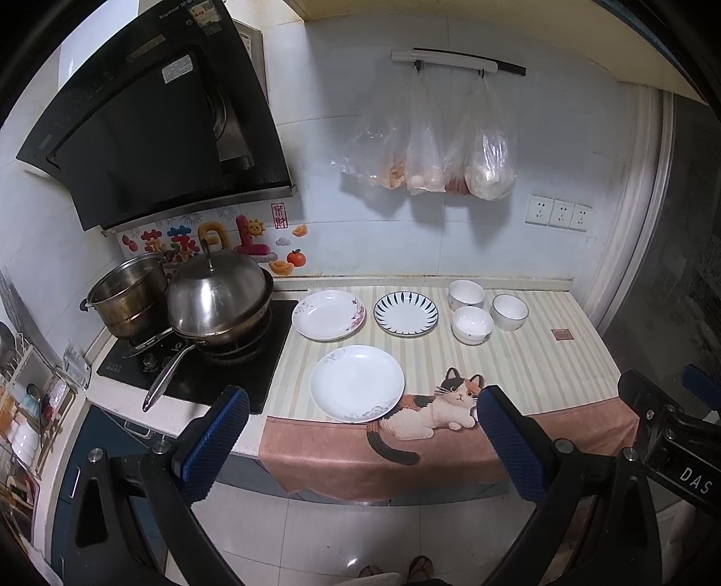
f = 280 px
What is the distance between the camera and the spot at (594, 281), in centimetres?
69.9 centimetres
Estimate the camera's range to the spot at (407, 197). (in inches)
26.9 inches
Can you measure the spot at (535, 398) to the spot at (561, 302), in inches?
17.5 inches
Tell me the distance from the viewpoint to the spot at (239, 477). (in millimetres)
761 millimetres
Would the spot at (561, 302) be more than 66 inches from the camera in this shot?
no
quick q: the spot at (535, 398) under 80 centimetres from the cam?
yes
